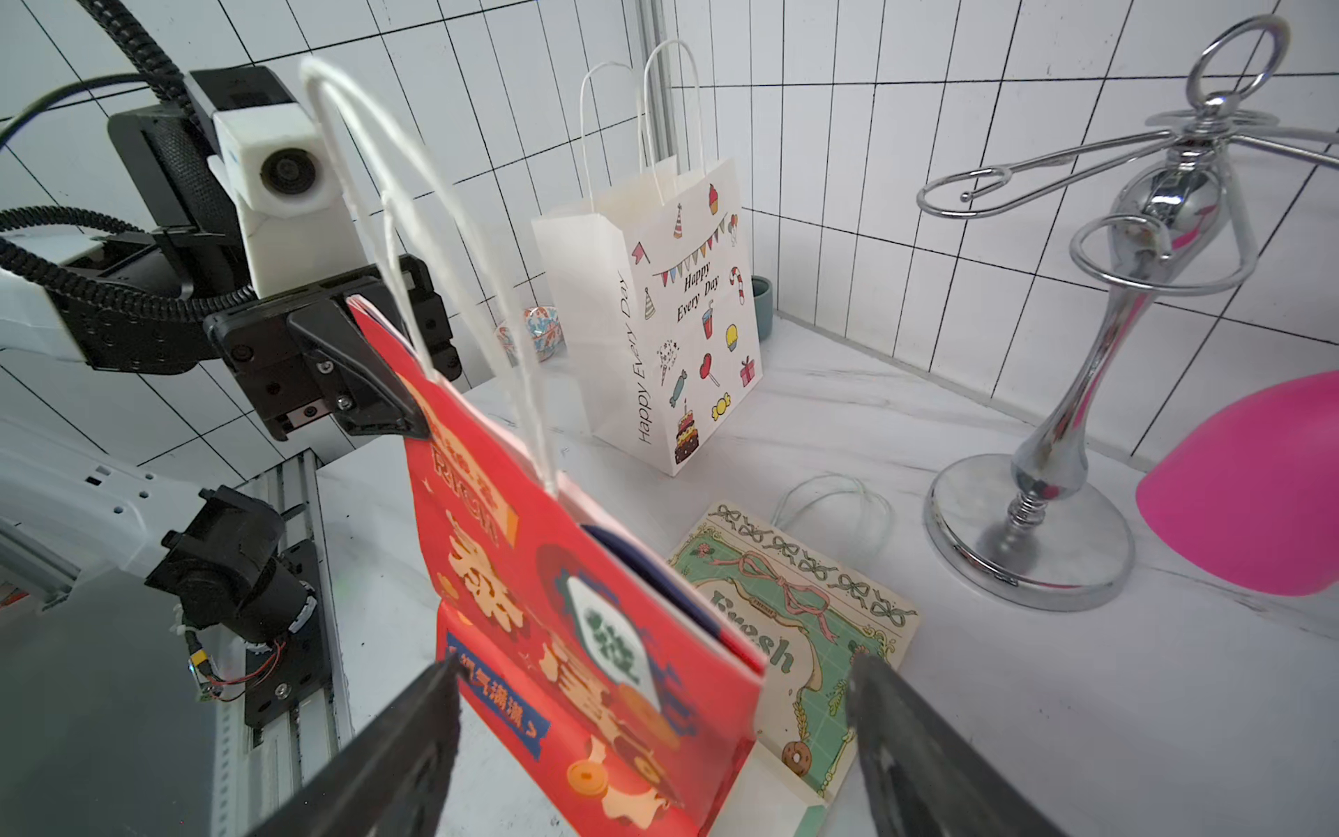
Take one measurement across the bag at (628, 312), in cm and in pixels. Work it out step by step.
Physical span ≈ 22.8 cm
Opposite edges: (563, 331), (750, 278)
Span in the image = √((750 − 563)² + (331 − 278)²) = 194 px
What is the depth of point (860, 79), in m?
0.52
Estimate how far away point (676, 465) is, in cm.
54.3
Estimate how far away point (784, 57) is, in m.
0.58
